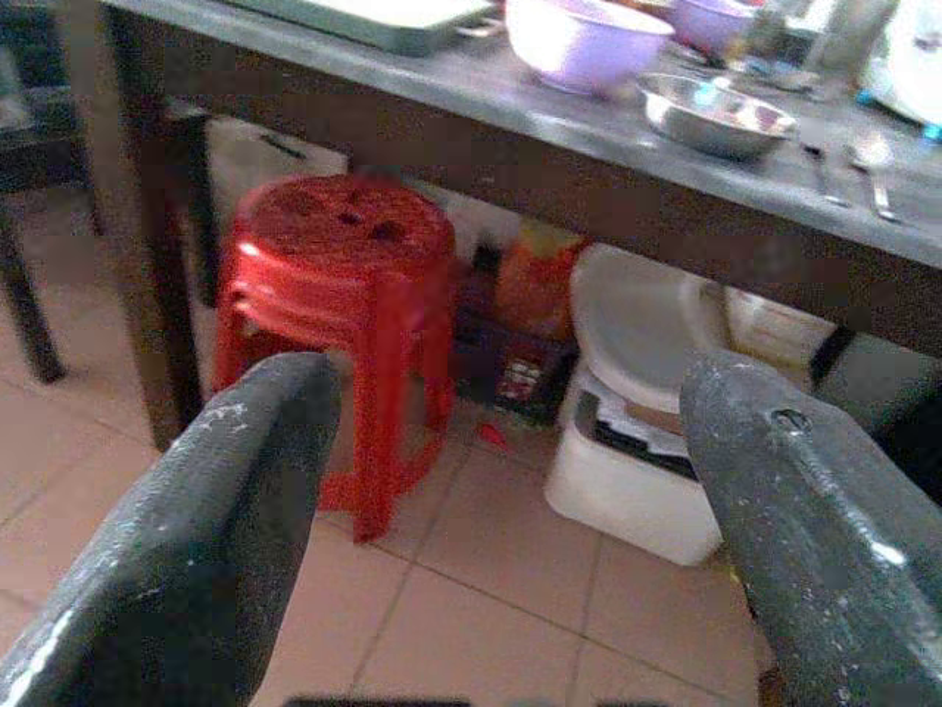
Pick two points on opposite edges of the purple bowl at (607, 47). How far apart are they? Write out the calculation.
True span ~ 12.6 cm
Edges: (512, 47), (661, 47)
Apparent span = 661 - 512 = 149 px
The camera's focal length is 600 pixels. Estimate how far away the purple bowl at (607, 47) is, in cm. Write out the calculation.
Distance = focal length * true span / apparent span = 600 * 12.6 / 149 = 50.7 cm
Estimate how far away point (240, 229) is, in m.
0.748
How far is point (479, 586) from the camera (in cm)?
92.9
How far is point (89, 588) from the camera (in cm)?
5.4
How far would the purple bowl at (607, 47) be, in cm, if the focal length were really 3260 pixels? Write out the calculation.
Distance = focal length * true span / apparent span = 3260 * 12.6 / 149 = 275.7 cm
